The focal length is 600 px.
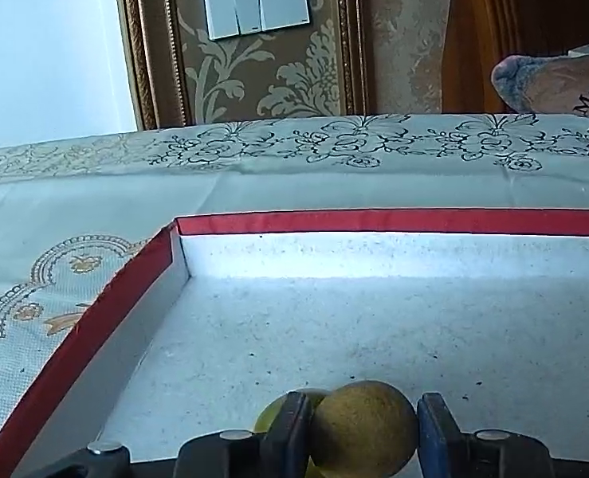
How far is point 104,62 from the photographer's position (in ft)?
2.66

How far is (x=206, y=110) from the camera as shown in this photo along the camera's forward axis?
0.89 metres

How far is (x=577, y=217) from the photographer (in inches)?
10.33

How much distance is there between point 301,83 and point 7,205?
2.008 feet

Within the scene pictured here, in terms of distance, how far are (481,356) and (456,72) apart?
1.02 meters

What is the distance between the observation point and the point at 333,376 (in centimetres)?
23.3

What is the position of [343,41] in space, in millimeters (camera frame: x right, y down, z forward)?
(77, -339, 982)

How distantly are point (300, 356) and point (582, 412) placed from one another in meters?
0.12

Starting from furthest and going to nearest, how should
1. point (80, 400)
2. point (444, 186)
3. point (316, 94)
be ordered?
point (316, 94), point (444, 186), point (80, 400)

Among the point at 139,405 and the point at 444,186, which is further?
the point at 444,186

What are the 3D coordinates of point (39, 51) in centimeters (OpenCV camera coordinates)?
(-37.1, -26.9, 77.5)

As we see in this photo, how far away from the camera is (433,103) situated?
3.932 ft

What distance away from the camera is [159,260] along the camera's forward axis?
284 millimetres

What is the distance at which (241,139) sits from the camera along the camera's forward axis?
1.760ft

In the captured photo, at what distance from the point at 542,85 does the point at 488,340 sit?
87.6 centimetres

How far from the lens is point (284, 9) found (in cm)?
90.1

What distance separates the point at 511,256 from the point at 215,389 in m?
0.15

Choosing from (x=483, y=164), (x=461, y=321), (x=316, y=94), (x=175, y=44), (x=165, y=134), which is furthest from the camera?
(x=316, y=94)

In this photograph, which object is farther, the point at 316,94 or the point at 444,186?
the point at 316,94

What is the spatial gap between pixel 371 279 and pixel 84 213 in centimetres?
23.5

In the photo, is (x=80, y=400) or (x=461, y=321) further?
(x=461, y=321)

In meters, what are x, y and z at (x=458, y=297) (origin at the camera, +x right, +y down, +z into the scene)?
(0.075, 0.027, 0.266)

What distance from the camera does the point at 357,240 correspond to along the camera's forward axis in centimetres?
28.7
